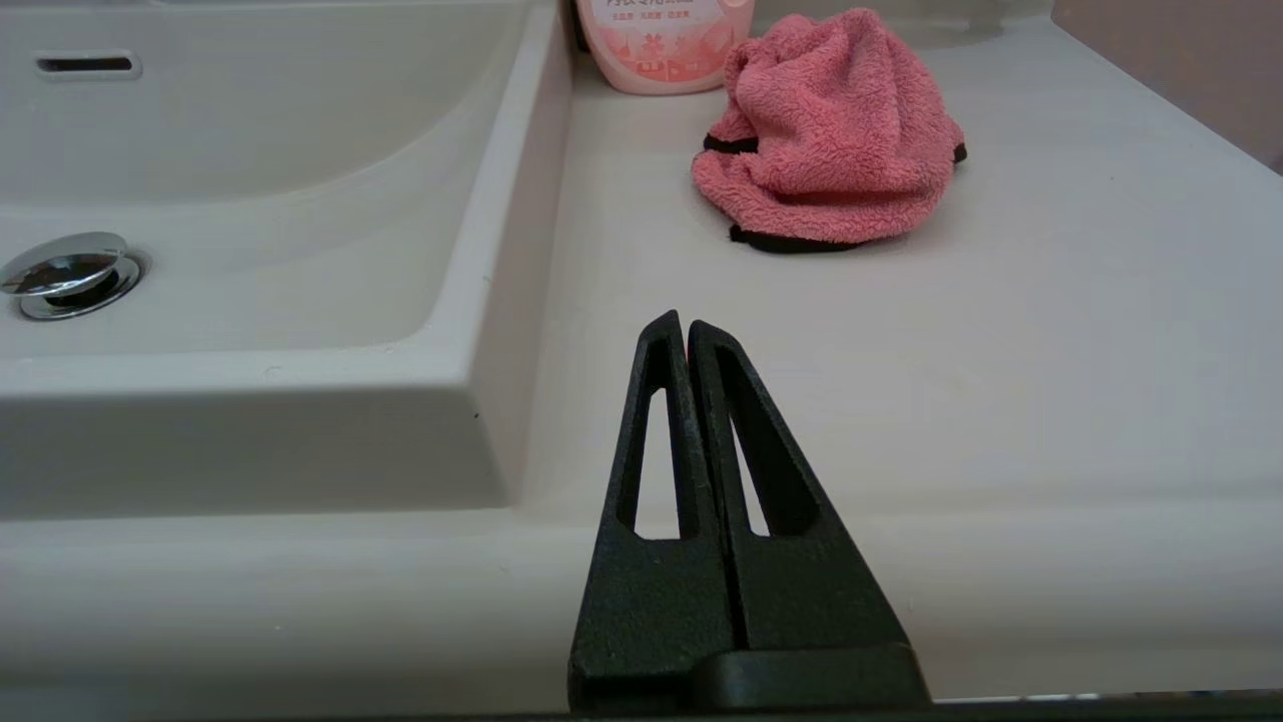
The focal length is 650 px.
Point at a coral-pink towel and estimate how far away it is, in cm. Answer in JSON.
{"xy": [826, 129], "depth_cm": 28.3}
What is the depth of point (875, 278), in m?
0.287
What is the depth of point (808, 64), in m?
0.295
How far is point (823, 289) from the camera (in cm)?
28.3
